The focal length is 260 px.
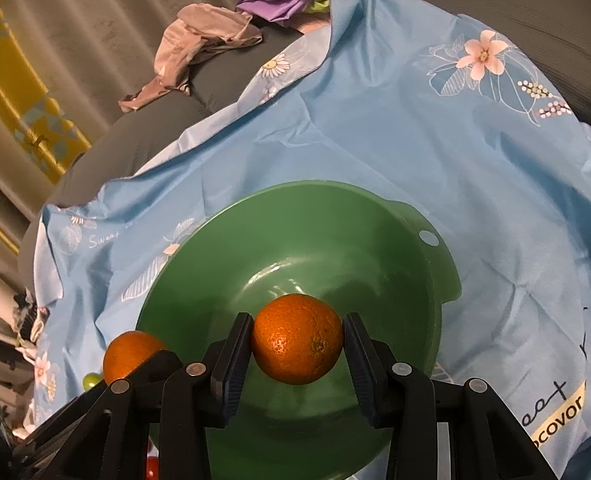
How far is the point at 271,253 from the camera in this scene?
23.5cm

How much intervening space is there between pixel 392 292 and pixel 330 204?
77mm

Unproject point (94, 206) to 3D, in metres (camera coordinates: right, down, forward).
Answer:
(-0.438, -0.078, 0.453)

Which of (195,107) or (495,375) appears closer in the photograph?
(495,375)

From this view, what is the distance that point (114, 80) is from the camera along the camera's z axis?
25.80 inches

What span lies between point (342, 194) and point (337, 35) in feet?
1.367

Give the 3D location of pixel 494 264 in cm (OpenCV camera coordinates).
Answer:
(15.2, 1.7, 16.1)

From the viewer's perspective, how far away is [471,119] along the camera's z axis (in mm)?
281

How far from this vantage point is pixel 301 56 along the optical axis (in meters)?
0.421

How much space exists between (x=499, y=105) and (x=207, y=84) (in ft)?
1.784

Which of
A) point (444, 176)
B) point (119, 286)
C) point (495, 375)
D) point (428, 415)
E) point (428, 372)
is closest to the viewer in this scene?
point (428, 415)

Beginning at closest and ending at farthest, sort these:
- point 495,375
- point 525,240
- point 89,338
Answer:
point 495,375 < point 525,240 < point 89,338

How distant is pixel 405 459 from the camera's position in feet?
0.130

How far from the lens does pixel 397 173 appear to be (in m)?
0.269

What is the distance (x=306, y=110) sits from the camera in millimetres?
402

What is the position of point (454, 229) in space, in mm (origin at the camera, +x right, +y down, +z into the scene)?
(136, -10, 197)

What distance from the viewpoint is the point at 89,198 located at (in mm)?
456

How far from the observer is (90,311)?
31.0 centimetres

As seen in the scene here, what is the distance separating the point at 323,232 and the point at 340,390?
0.120 m

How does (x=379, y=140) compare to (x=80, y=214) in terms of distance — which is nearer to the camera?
(x=379, y=140)

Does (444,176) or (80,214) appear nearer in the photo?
(444,176)

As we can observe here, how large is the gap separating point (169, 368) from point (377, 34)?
23.74 inches

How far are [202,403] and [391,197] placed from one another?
0.792 feet
